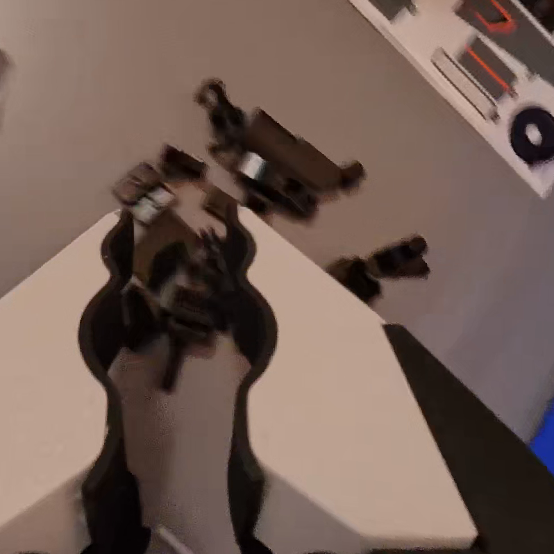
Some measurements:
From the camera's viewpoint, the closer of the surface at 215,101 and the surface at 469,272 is the surface at 215,101.
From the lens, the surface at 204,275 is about 186 mm away.
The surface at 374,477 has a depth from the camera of 73 mm.
